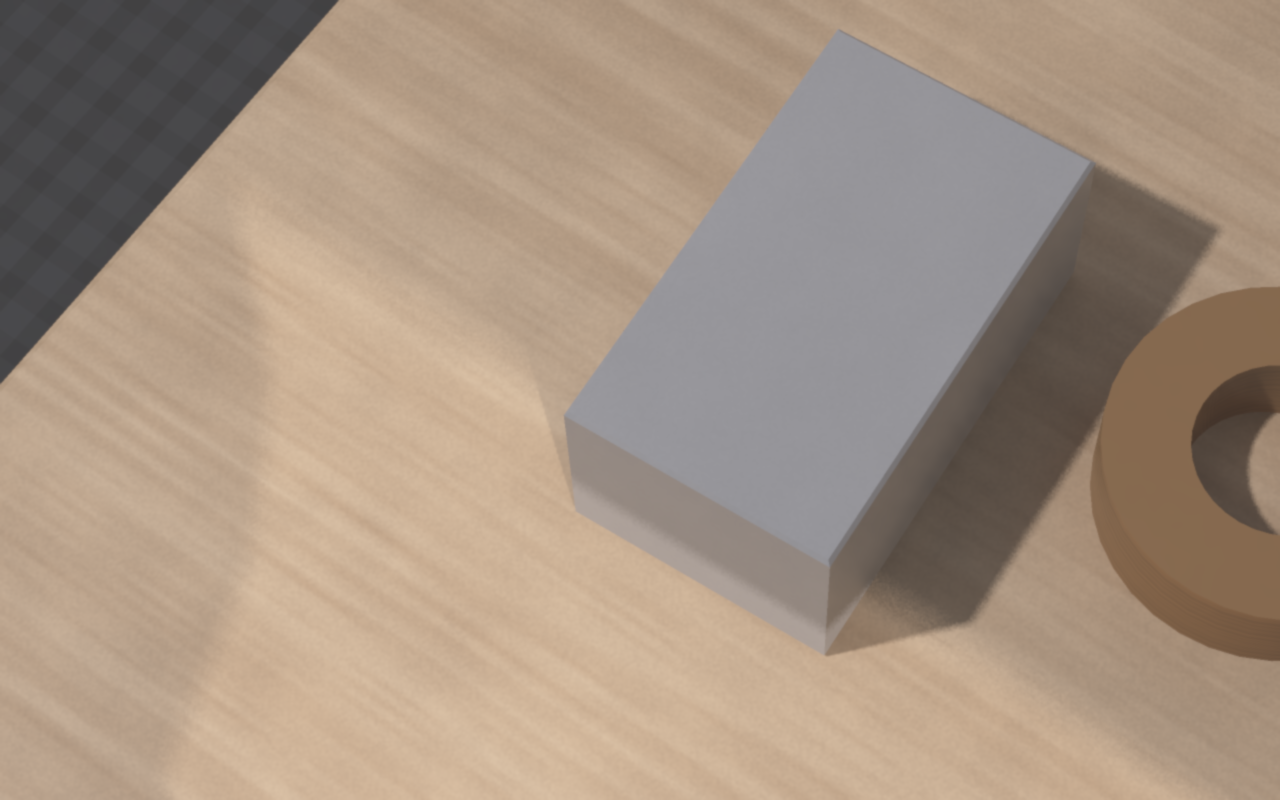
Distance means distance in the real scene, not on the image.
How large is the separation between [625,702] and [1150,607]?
9.2 cm

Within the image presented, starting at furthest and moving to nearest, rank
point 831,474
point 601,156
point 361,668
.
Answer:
point 601,156
point 361,668
point 831,474

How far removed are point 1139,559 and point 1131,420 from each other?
2.4cm

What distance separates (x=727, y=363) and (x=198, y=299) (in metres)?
0.111

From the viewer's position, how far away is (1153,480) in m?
0.529

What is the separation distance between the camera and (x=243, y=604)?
1.789 ft

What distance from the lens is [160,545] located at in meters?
0.551

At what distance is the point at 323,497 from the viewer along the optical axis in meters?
0.554

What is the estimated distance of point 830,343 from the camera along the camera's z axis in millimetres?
517

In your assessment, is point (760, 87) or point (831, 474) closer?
point (831, 474)

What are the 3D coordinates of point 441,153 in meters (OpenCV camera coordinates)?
(-0.037, -0.046, 0.583)

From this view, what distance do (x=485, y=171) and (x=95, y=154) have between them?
37.41 inches

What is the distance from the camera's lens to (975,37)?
0.590 m

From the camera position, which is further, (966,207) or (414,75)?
(414,75)

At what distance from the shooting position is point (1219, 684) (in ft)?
1.750

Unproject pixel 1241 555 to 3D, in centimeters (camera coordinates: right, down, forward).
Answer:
(10.1, 2.6, 52.3)

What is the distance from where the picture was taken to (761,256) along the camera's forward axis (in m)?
0.524
